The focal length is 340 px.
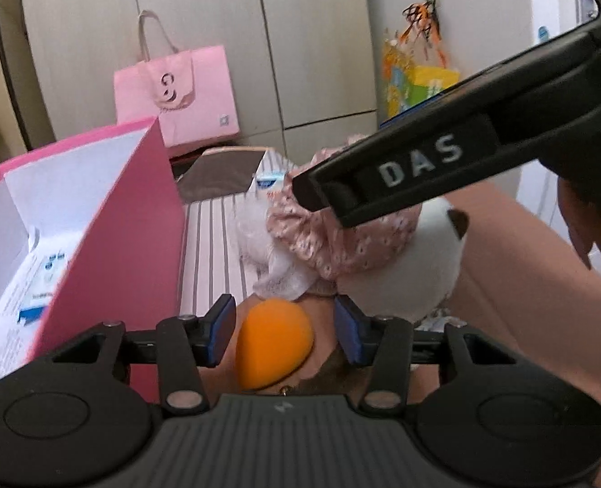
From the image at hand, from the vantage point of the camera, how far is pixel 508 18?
1.427 feet

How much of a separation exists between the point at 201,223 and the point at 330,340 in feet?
0.618

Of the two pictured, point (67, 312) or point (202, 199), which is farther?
point (202, 199)

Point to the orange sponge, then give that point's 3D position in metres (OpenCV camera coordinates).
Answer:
[273,342], at (-0.013, 0.051, 0.168)

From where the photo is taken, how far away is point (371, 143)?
0.305 feet

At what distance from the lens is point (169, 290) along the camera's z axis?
0.224 meters

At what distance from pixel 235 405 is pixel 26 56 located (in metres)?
1.329

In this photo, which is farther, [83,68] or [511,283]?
[83,68]

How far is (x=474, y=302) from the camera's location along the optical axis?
0.214 m

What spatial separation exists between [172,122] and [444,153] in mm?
841

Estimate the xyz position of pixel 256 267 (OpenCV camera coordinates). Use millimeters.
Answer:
(-33, 18, 251)

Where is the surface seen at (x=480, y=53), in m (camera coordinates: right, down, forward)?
(0.388, -0.390, 0.551)

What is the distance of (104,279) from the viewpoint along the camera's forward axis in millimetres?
125

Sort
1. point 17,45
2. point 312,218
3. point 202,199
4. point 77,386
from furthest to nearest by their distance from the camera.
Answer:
point 17,45
point 202,199
point 312,218
point 77,386

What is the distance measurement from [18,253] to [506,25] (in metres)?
0.845

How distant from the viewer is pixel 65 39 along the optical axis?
648mm

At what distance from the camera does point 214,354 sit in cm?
10.3

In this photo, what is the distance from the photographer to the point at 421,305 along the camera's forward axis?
0.179 metres
